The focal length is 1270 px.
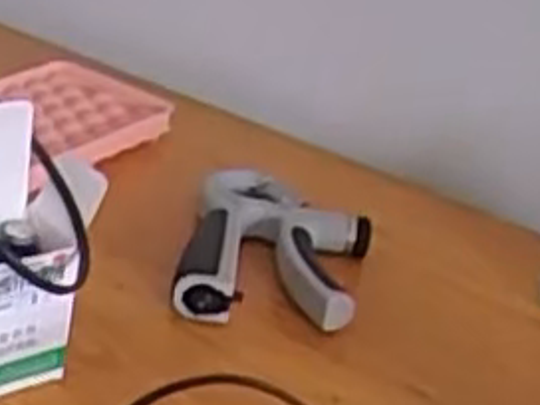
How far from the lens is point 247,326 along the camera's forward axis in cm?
62.7

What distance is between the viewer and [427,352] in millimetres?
645

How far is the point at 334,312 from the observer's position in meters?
0.633

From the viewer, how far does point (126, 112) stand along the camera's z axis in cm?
80.0

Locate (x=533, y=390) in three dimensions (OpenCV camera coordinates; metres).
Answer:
(0.123, 0.089, 0.623)

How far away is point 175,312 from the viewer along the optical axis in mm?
626

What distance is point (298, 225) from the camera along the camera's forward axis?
0.705 metres

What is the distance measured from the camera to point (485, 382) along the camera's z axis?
0.629 meters

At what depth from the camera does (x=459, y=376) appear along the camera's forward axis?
0.630m

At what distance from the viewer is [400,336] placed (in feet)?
2.154
